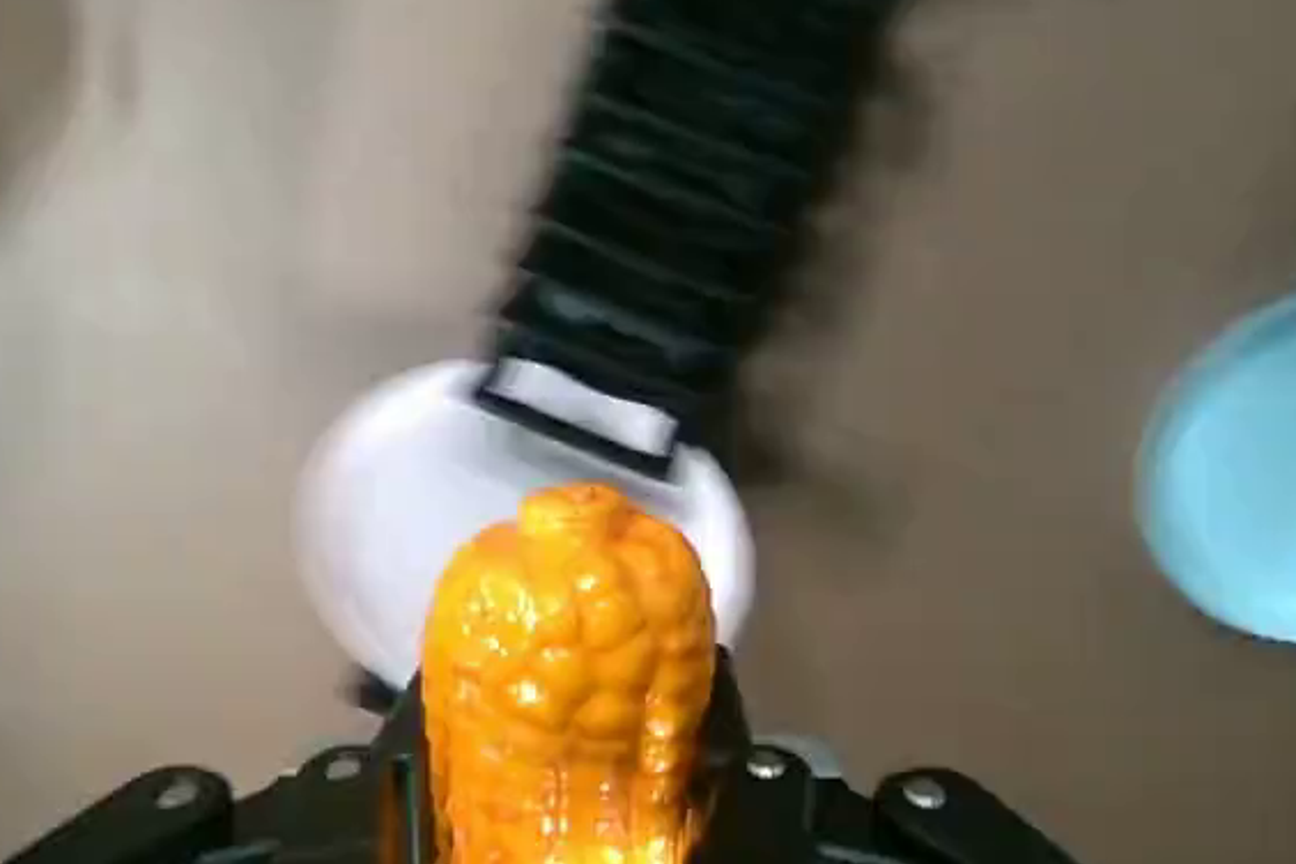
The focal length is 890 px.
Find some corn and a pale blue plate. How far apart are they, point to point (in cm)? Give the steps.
Corn: pixel (568, 637), depth ≈ 11.2 cm
Pale blue plate: pixel (1253, 446), depth ≈ 43.2 cm
Difference in the image plane ≈ 31.3 cm
Depth difference = 43.2 − 11.2 = 32.0 cm
Total distance = √(difference in the image plane² + depth difference²) = √(31.3² + 32.0²) = 44.8 cm
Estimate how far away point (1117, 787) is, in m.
0.499
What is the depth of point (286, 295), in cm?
46.7
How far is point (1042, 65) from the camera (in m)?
0.398
